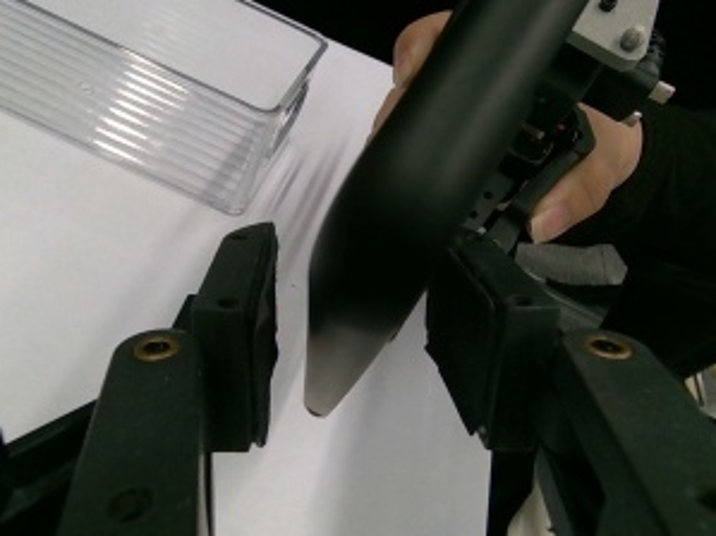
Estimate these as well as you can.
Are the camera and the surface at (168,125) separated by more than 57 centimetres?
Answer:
no
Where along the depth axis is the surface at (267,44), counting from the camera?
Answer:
42.3 centimetres
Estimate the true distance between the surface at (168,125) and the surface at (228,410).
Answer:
28.1 centimetres
